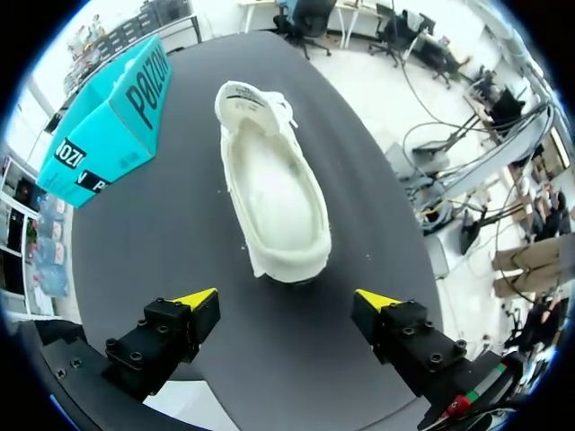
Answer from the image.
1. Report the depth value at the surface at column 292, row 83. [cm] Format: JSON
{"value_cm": 33.9}
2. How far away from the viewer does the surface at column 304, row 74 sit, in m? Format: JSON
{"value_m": 0.354}
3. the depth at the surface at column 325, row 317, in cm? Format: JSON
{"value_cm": 21.6}
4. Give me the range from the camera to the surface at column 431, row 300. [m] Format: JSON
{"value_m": 0.222}
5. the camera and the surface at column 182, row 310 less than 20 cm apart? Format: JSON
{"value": true}
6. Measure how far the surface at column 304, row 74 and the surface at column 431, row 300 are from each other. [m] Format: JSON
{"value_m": 0.535}
